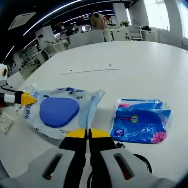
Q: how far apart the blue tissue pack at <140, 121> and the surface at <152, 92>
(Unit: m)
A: 0.110 metres.
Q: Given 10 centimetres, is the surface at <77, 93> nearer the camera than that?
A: No.
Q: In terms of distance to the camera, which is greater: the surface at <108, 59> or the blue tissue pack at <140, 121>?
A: The surface at <108, 59>.
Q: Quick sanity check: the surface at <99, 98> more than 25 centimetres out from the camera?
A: No.
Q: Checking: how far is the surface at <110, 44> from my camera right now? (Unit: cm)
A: 62.6 centimetres.
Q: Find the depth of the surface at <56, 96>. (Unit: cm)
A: 19.7 centimetres.
